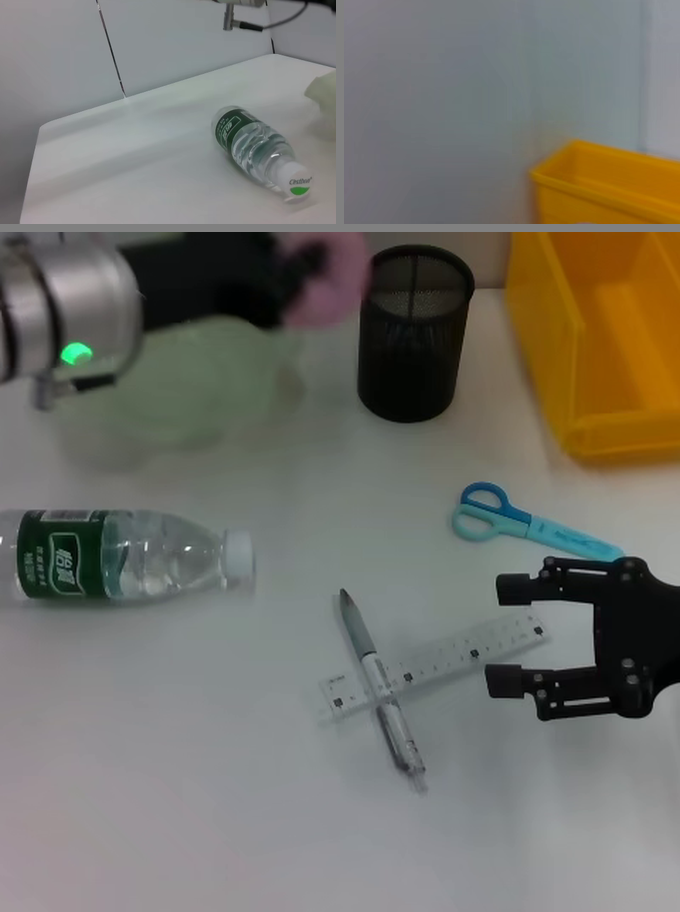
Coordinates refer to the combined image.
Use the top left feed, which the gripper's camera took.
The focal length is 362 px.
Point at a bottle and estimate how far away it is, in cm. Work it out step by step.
Pixel: (256, 148)
Opposite edges: (244, 172), (281, 135)
Span in pixels = √((281 - 244)² + (172 - 135)²) = 52 px
Actual span ≈ 6.1 cm
Distance from the camera = focal length · actual span / span in pixels = 362 · 6.1 / 52 = 42.5 cm
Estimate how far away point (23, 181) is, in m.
0.84
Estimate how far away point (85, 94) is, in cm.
83.1
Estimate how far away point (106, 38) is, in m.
0.82
